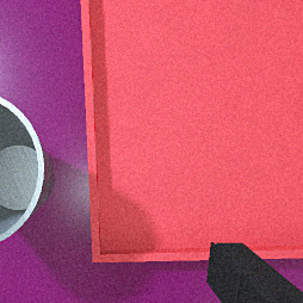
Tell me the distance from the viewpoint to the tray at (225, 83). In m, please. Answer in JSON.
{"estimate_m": 0.249}
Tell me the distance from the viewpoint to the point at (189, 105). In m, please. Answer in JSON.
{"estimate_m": 0.242}
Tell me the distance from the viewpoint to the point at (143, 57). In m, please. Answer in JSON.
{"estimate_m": 0.243}
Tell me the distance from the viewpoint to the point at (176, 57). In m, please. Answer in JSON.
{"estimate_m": 0.246}
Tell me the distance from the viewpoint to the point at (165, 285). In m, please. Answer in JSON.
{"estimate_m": 0.222}
